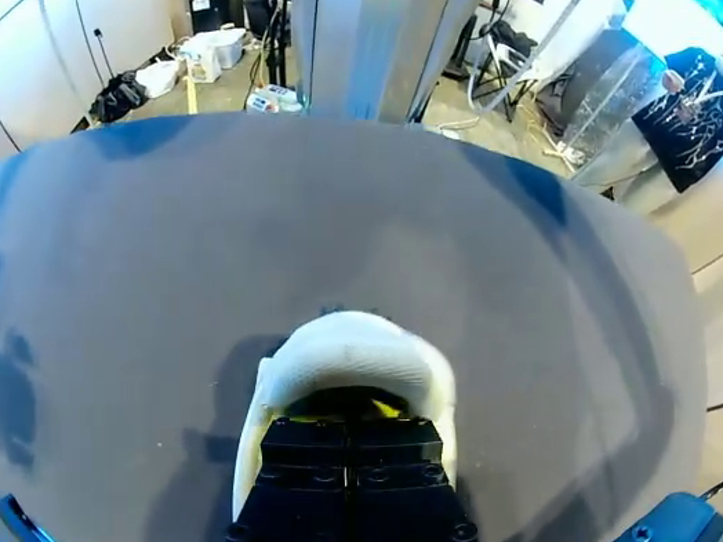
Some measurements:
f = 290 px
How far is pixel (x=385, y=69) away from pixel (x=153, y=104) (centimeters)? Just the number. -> 181.2
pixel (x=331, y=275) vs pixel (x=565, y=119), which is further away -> pixel (x=565, y=119)
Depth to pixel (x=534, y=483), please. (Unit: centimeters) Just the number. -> 14.9
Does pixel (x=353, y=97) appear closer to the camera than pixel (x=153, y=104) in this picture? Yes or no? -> yes
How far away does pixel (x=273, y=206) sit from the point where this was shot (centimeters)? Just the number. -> 21.0
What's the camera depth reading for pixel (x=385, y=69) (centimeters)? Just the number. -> 44.9
